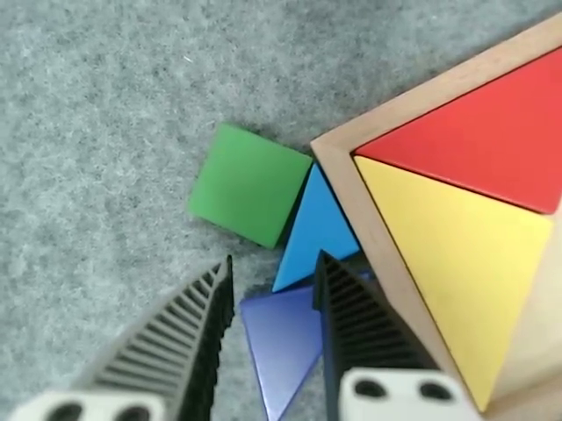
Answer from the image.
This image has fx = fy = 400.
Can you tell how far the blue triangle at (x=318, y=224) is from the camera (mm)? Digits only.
141
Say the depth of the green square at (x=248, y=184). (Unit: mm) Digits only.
143
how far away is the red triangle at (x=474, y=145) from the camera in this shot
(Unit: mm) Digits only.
137
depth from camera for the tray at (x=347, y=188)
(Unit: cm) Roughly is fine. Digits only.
14
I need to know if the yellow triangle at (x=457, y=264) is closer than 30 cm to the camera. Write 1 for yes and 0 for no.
1
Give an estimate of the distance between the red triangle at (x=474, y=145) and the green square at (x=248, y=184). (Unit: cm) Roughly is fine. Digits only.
8
